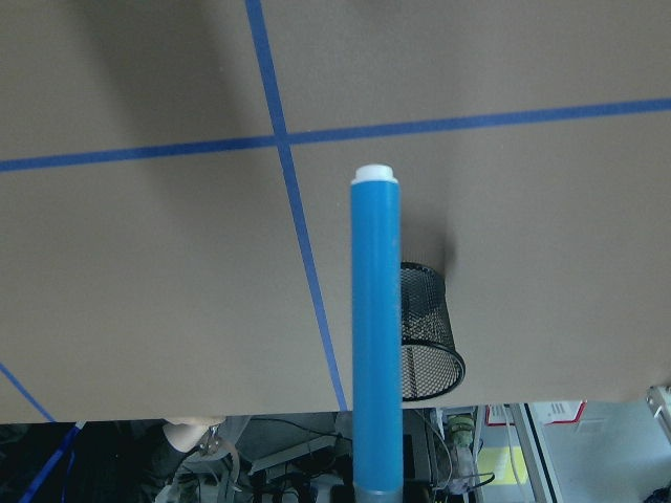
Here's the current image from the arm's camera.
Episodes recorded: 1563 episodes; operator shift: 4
**In this image, which is closer: the surface at <186, 48> or the blue pen at <375, 336>? Answer in a sentence.**
Comparing the surface at <186, 48> with the blue pen at <375, 336>, the nearer to the camera is the blue pen at <375, 336>.

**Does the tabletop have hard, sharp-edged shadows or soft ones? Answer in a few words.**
Soft, blurry shadows

**For the surface at <651, 151> and the surface at <182, 345>, which is farther from the camera? Answer in a sentence.**
Ranking the surface at <651, 151> and the surface at <182, 345> by depth, the farther comes out as the surface at <182, 345>.

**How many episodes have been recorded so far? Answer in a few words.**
1563 episodes

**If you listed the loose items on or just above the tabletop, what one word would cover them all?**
Stationery

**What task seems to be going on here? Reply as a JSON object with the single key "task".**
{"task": "putting a blue pen into a black mesh cup"}

